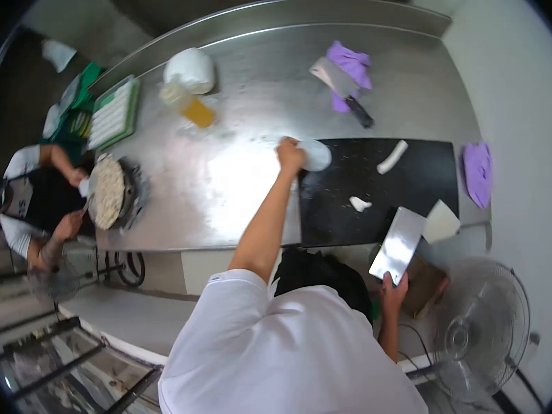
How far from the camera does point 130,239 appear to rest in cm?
73.7

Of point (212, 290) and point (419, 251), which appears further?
point (419, 251)

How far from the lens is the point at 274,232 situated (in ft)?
1.346

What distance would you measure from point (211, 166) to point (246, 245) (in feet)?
1.252

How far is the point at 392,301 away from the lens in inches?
17.15

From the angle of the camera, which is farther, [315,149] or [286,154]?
[315,149]

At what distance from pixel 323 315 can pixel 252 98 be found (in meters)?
0.650

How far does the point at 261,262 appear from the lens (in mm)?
375

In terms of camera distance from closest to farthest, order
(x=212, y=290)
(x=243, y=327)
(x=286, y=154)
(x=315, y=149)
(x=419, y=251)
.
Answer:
(x=243, y=327)
(x=212, y=290)
(x=286, y=154)
(x=315, y=149)
(x=419, y=251)

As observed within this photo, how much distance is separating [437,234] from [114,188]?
3.638 ft

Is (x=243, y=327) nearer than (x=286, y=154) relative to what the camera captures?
Yes

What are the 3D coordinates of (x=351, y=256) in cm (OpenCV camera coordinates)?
(50.6, 33.0, 134.0)

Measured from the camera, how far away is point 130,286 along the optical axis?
1590mm

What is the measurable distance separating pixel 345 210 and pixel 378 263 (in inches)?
6.93

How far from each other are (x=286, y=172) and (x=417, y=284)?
1.013 meters

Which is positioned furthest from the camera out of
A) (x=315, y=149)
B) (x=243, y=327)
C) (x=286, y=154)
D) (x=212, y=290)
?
(x=315, y=149)

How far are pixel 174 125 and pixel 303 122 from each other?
476mm

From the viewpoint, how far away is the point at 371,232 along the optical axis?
22.52 inches

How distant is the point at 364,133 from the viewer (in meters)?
0.582

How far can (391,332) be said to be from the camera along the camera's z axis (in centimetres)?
40.2

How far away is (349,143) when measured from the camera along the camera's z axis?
0.587 meters

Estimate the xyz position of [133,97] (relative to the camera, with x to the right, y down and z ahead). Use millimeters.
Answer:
(-628, -489, 689)

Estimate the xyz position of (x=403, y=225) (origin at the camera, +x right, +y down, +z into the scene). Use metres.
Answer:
(0.347, 0.046, 0.504)
